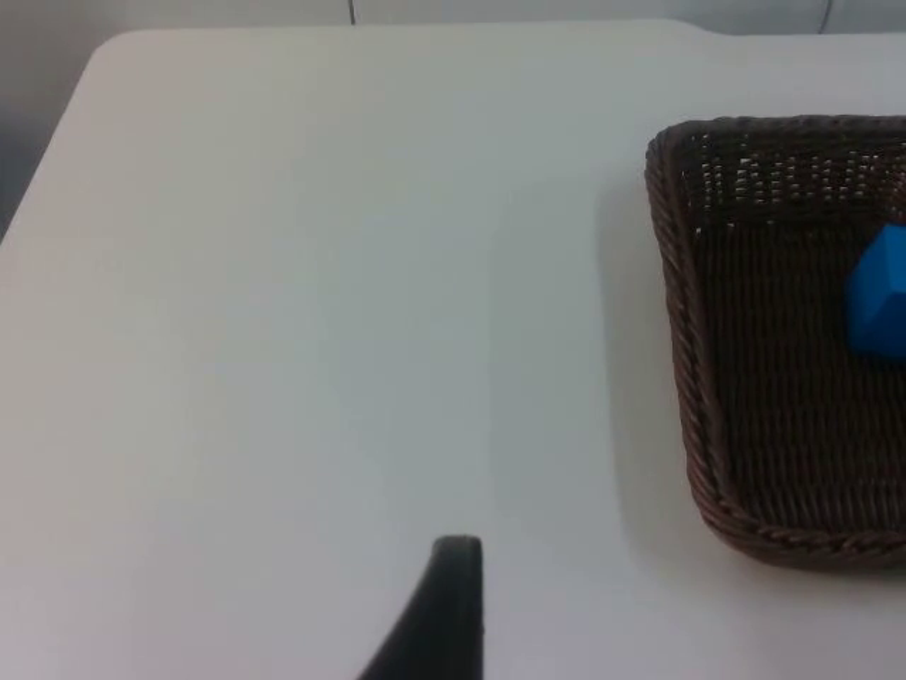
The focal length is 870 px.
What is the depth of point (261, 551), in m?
0.432
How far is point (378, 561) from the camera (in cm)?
42.7
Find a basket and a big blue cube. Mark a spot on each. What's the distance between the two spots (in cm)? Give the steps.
Basket: at (681, 326), depth ≈ 43.1 cm
Big blue cube: at (879, 289), depth ≈ 45.8 cm
Difference across the image ≈ 11.1 cm
Depth difference = 45.8 - 43.1 = 2.7 cm
Straight-line distance = √(difference across the image² + depth difference²) = √(11.1² + 2.7²) = 11.4 cm
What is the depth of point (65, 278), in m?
0.556
